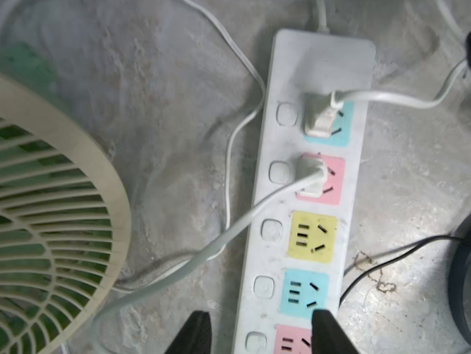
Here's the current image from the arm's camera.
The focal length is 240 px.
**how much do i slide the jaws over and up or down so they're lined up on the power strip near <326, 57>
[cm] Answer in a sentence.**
In the wrist camera view, aligning the jaws with the power strip near <326, 57> takes a move of 4.8 centimeters to the right and 8.6 centimeters up.

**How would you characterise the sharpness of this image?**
The image is somewhat soft and slightly blurred, although the main objects remain recognisable.

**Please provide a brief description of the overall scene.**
A white power strip with colourful socket panels lies on a grey, mottled floor, with two white plugs inserted near its upper end. A rounded, slatted item in pale cream and green is visible on the left, and several cables run across the floor. Two dark gripper fingers extend into view from the bottom edge.

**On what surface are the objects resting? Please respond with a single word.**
Floor

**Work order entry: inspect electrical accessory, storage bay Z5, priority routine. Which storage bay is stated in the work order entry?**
The stated storage bay is Z5.

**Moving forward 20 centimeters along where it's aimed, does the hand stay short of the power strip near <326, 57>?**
no

